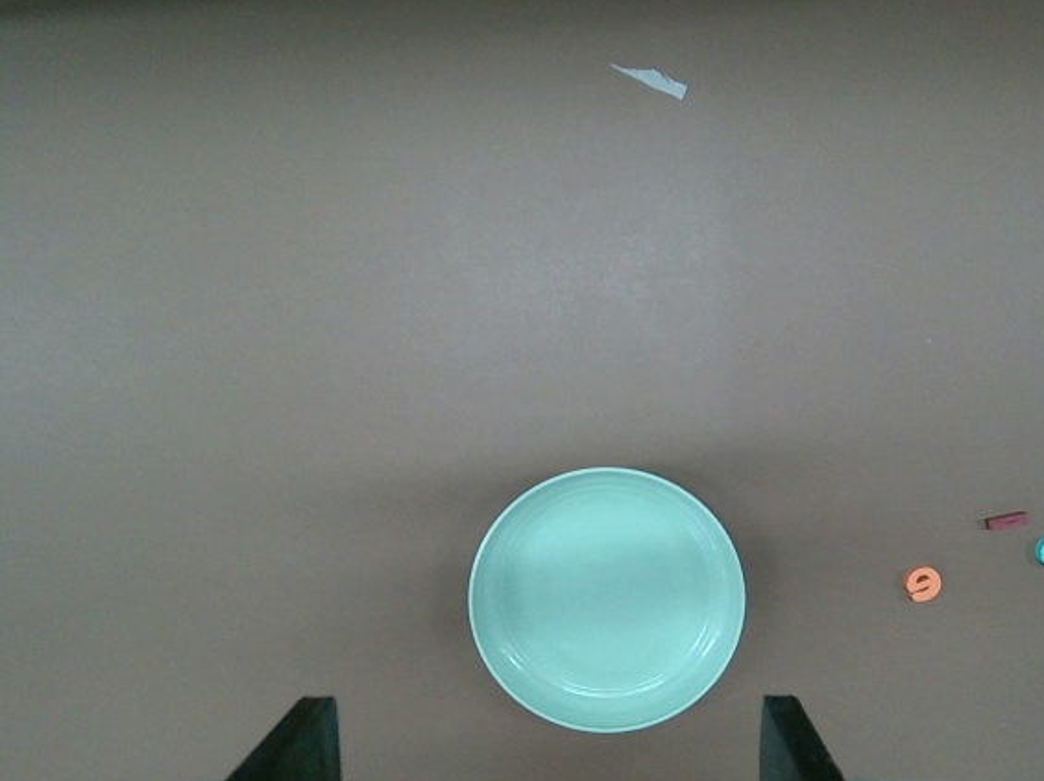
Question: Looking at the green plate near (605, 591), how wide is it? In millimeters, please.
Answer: Around 195 millimeters.

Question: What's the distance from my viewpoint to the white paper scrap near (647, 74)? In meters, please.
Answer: Around 0.490 meters.

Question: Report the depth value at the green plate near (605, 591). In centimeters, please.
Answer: Around 53.0 centimeters.

